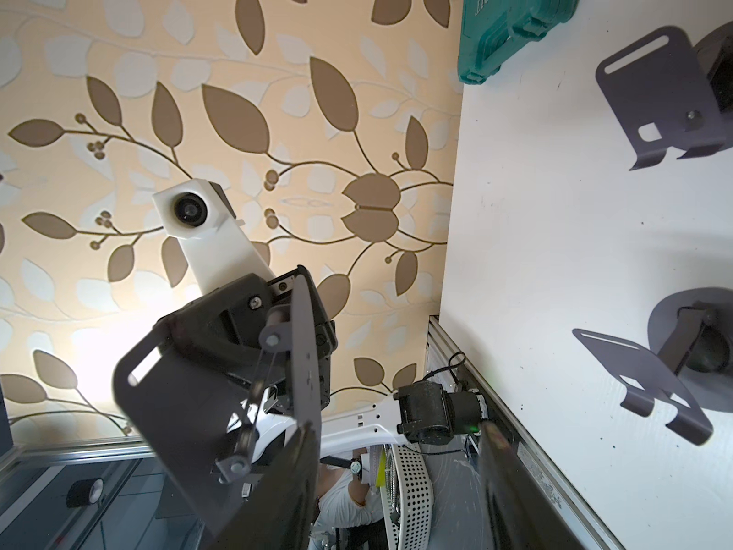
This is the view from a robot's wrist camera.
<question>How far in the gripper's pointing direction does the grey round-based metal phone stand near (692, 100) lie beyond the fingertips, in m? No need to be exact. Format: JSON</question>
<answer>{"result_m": 0.16}</answer>
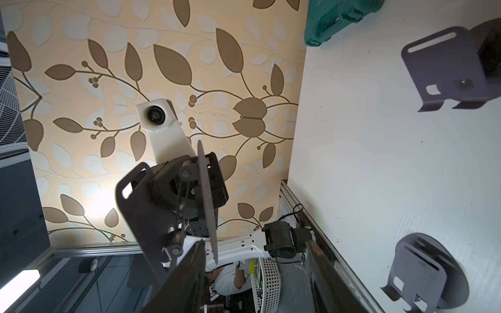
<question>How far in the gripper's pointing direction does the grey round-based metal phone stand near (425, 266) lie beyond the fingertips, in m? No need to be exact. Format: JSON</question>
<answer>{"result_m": 0.09}</answer>
